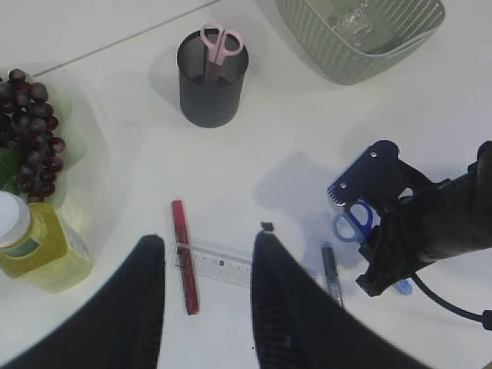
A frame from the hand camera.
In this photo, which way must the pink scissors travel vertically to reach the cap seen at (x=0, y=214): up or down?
down

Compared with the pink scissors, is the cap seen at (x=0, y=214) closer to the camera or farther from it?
closer

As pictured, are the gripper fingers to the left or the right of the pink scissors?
left

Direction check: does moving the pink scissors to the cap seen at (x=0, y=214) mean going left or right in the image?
left

